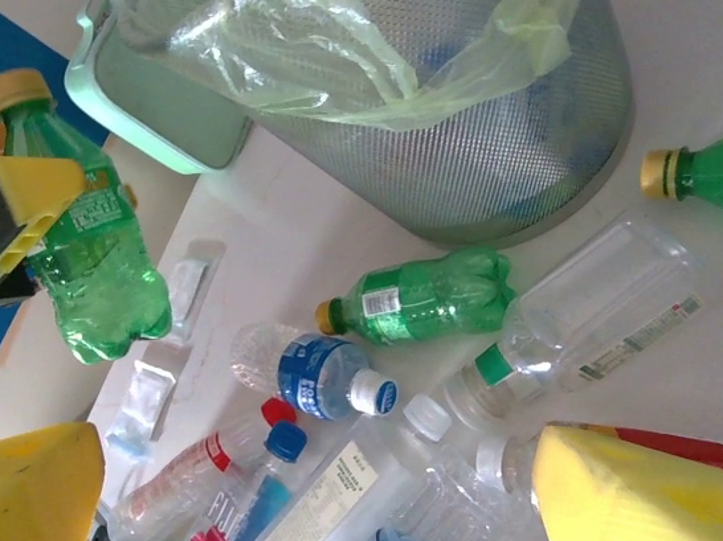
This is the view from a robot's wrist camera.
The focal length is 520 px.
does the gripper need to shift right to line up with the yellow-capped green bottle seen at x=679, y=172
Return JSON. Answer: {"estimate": true}
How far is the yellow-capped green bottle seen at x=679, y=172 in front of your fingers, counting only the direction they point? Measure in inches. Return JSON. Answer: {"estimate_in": 9.0}
